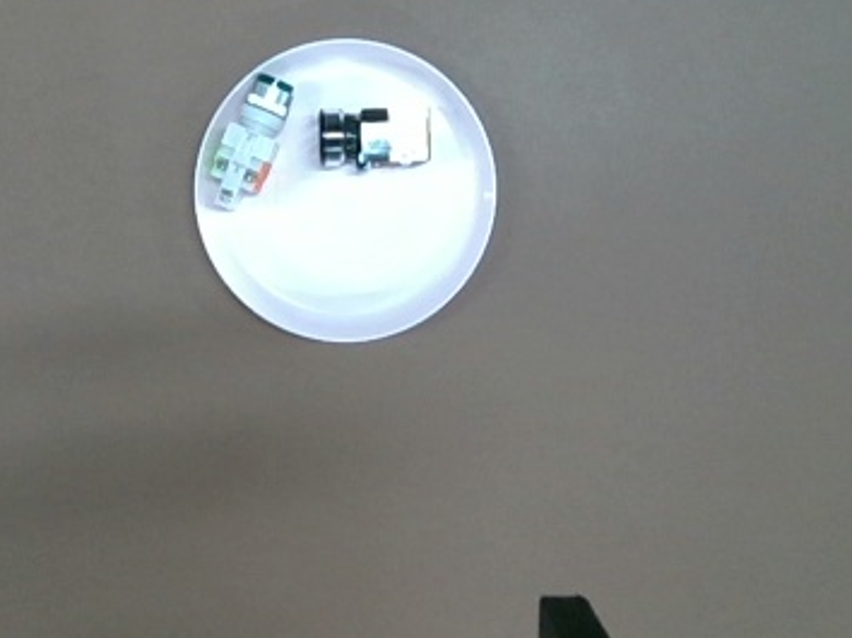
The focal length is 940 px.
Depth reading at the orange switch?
0.574 m

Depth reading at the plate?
0.589 m

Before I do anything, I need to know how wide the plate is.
0.186 m

